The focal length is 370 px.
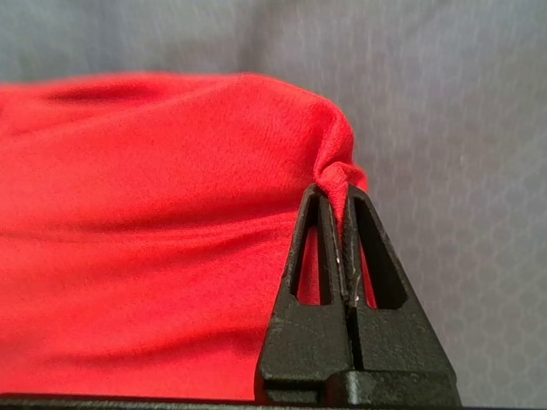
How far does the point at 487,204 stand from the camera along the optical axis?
11.5 centimetres

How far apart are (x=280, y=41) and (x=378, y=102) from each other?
0.133ft

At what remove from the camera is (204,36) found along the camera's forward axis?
0.439 ft

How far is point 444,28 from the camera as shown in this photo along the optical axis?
120mm

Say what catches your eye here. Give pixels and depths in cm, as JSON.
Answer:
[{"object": "fabric", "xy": [135, 200], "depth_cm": 13.3}]

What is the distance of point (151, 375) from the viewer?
0.13 meters

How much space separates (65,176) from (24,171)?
1.6 cm

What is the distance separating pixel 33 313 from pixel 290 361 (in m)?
0.12

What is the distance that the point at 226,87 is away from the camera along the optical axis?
127mm

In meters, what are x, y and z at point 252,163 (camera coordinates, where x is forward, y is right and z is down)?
(0.127, -0.007, -0.014)

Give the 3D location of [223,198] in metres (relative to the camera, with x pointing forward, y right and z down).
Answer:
(0.129, -0.017, -0.002)

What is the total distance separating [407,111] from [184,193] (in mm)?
81

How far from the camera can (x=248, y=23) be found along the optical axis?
0.13 meters

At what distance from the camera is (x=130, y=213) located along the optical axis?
134mm

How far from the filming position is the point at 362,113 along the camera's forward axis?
12.4 cm
